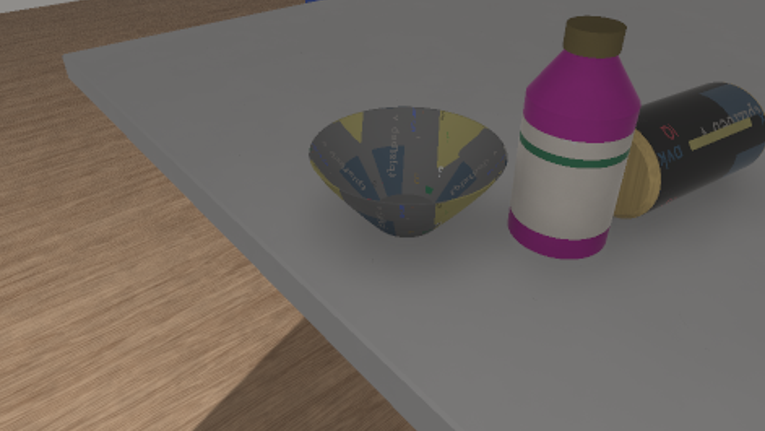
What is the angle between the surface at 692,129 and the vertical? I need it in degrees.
54°
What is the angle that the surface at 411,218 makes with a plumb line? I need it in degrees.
36°
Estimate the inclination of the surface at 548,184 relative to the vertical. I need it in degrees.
0°
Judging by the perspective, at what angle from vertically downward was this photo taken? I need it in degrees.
54°
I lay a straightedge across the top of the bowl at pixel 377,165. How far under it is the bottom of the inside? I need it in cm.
5 cm
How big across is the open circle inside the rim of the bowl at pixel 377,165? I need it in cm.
12 cm
